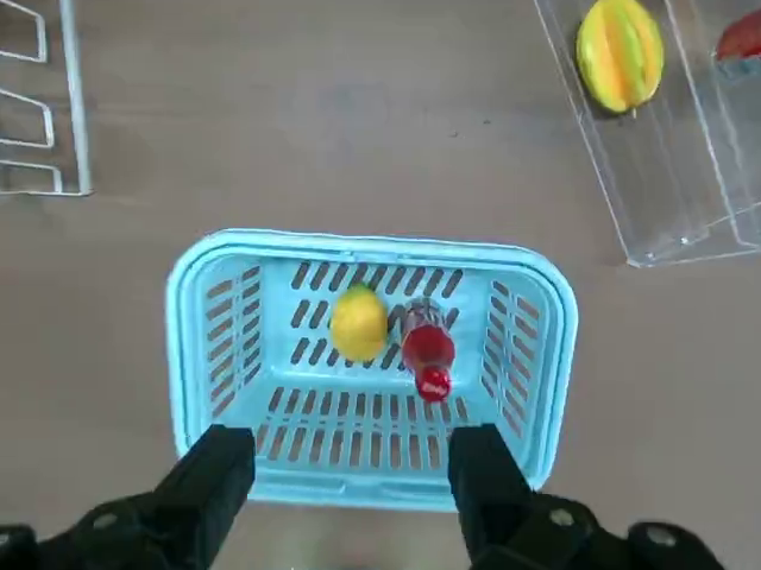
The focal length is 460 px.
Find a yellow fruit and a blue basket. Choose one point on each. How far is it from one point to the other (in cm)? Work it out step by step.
Yellow fruit: at (359, 323), depth ≈ 48.7 cm
Blue basket: at (548, 358), depth ≈ 37.2 cm
Gap across the image ≈ 16.0 cm
Depth gap = 48.7 - 37.2 = 11.5 cm
Straight-line distance = √(gap across the image² + depth gap²) = √(16.0² + 11.5²) = 19.7 cm
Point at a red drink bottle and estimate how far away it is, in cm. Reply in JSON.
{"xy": [427, 348], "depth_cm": 40.1}
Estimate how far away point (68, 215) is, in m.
0.519
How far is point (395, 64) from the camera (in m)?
0.478
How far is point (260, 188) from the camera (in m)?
0.510
